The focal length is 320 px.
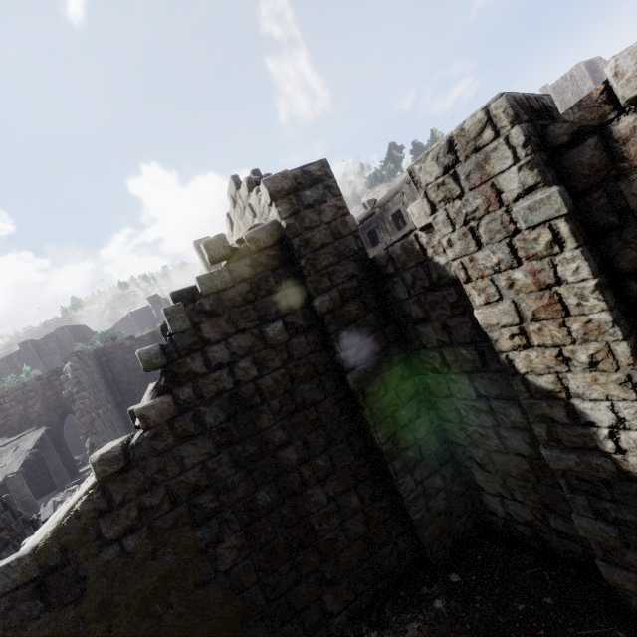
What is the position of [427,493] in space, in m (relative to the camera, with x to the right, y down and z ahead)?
(1.98, 3.18, 5.80)

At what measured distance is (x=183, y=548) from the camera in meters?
4.78

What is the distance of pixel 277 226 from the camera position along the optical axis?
567 centimetres

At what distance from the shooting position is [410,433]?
19.1 ft

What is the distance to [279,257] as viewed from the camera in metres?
5.71

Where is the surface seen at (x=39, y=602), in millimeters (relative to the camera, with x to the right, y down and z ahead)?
(-3719, 3785, 4242)

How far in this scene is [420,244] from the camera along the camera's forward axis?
191 inches

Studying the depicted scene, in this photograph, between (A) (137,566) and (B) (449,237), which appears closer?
(B) (449,237)

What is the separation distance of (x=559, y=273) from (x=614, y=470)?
233 centimetres

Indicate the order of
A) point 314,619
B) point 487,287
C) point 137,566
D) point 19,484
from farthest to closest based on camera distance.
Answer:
point 19,484 → point 314,619 → point 137,566 → point 487,287

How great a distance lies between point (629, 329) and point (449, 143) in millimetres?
2666

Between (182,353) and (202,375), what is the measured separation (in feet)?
1.55

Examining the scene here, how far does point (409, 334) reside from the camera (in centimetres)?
573

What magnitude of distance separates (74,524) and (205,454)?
6.13ft

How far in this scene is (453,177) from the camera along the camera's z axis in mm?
3717

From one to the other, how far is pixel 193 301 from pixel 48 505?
11662mm

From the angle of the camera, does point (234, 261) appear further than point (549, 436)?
Yes

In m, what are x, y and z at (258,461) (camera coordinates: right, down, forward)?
(-1.00, 2.37, 5.29)

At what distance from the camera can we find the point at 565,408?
373cm

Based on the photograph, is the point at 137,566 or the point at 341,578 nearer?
the point at 137,566

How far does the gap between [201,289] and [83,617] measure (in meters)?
4.82

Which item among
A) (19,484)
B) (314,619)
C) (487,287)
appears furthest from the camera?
(19,484)

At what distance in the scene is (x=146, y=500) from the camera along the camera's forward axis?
15.6ft
